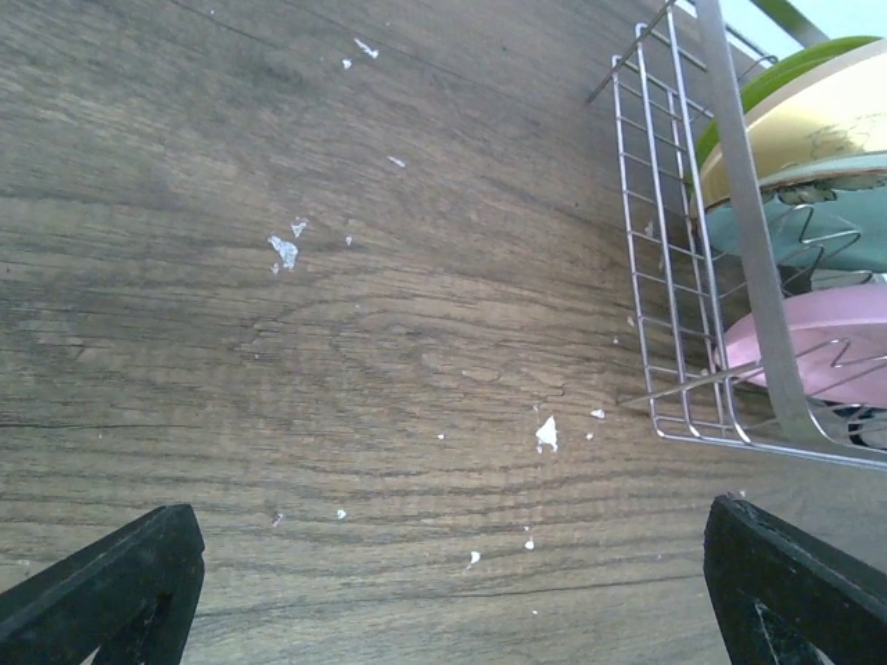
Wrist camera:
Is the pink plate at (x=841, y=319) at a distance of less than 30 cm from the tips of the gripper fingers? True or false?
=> true
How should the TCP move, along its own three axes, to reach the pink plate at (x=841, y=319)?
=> 18.5 cm right; 2.7 cm down; 16.2 cm forward
